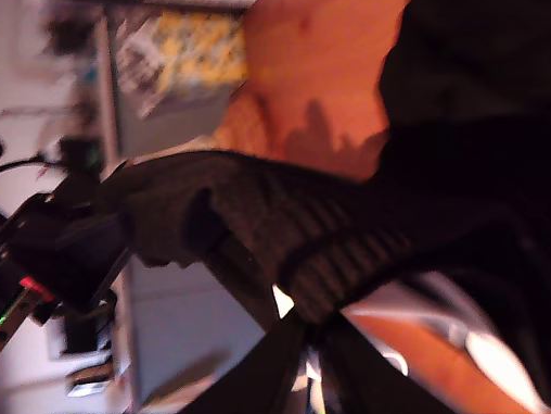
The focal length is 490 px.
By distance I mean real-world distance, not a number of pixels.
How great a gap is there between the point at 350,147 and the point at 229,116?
12.03 inches

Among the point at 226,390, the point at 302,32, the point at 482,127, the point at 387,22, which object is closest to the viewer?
the point at 226,390

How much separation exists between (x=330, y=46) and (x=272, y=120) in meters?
0.20

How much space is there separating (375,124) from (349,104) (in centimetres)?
5.5

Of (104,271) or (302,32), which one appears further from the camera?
(302,32)

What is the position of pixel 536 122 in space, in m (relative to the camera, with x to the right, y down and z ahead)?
(0.138, -0.045, 0.256)

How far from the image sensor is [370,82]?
1.504 ft

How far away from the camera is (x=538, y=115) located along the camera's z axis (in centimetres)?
25.5

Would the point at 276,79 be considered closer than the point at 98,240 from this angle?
No

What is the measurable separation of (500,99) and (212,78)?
584mm

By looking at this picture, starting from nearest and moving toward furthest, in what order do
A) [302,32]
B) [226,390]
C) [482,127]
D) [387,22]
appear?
[226,390], [482,127], [387,22], [302,32]

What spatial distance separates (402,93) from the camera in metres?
0.34

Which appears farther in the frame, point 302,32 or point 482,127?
point 302,32

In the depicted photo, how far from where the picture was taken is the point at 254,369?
0.08 meters

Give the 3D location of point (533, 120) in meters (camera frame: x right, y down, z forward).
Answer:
(0.137, -0.046, 0.258)

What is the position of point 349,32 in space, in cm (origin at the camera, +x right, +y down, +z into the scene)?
(7.4, -17.4, 48.9)

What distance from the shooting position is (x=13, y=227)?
32.6cm

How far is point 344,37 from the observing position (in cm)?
49.9

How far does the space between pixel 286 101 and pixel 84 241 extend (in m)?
0.40

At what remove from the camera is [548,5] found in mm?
255

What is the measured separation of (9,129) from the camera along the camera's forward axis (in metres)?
2.68

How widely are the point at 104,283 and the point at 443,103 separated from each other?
0.24m

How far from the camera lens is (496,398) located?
0.34 meters
